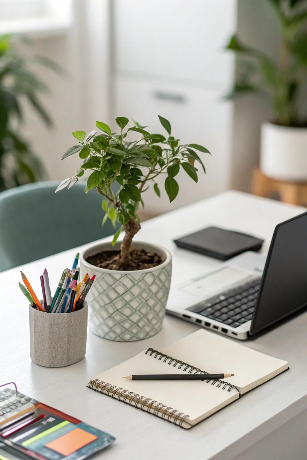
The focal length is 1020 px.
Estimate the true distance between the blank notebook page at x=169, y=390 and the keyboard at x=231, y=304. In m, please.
About 0.30 m apart.

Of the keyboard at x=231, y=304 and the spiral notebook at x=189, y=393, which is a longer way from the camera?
It's the keyboard.

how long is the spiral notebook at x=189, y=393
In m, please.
I'd put the spiral notebook at x=189, y=393 at 0.28 m.

